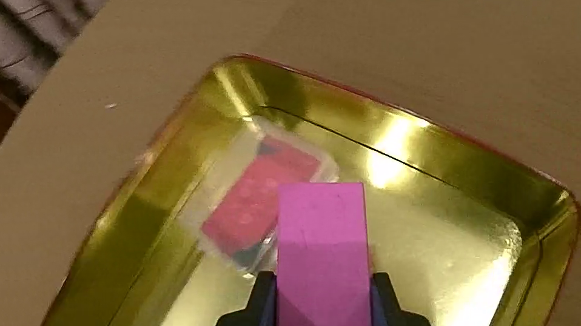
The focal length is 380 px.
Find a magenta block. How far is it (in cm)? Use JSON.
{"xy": [322, 240], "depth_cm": 12.5}
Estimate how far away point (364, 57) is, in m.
0.25
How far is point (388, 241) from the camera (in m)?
0.19
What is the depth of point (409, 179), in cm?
20.3
